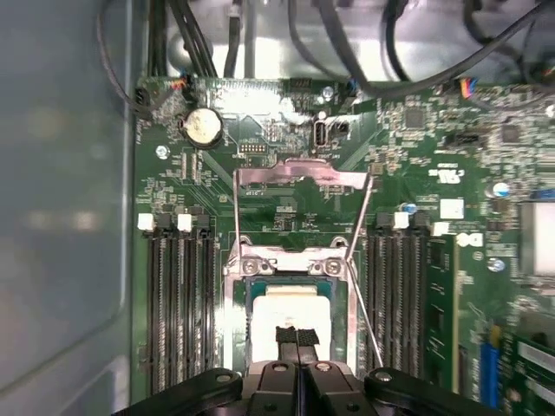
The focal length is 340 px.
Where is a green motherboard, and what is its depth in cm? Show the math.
Position in the image: (453, 166)
Opposite edges: (134, 239), (520, 242)
Size in pixels = sqrt((520 - 134)^2 + (242 - 239)^2) = 386 px
Actual size ≈ 22.8 cm
Depth = focal length * actual size / size in pixels = 340 * 22.8 / 386 = 20.1 cm
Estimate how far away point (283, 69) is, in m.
0.216
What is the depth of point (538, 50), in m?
0.217
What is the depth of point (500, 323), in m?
0.202
